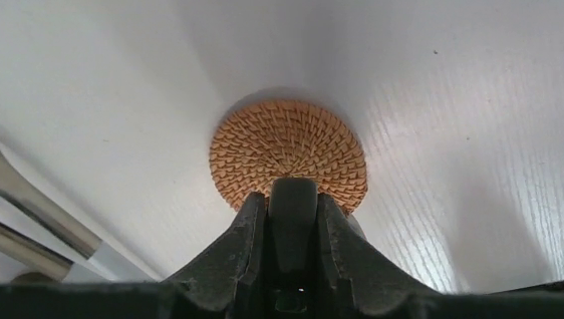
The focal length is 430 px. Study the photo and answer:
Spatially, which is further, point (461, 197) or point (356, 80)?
point (461, 197)

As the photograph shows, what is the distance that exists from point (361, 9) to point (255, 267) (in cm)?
16.7

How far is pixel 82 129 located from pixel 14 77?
4.9 centimetres

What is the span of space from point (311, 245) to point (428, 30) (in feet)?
0.48

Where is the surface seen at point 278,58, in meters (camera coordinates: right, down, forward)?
(-0.002, -0.055, 0.234)

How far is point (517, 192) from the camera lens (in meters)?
0.26

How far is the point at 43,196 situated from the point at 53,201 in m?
0.02

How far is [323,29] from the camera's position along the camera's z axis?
222 mm

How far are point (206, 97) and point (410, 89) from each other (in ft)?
0.38

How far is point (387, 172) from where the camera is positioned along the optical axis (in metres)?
0.26

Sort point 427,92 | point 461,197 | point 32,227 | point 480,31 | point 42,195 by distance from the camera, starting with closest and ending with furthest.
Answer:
point 480,31 < point 427,92 < point 461,197 < point 42,195 < point 32,227

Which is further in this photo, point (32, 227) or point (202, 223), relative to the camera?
point (32, 227)

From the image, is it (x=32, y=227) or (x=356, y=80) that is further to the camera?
(x=32, y=227)

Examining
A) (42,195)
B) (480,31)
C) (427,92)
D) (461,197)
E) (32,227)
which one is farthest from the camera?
(32,227)

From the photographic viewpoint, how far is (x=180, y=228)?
0.32 metres

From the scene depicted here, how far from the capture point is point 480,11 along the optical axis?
0.21 metres

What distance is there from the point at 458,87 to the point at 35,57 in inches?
9.52

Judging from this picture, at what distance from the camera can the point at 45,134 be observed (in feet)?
0.94

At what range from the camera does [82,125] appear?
0.912 feet

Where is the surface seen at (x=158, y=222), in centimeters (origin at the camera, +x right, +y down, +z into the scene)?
(-8.9, 4.5, 31.5)

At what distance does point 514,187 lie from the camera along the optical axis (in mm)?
256

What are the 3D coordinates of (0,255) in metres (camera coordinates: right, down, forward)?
(-0.230, 0.078, 0.361)

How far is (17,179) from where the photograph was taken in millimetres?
289
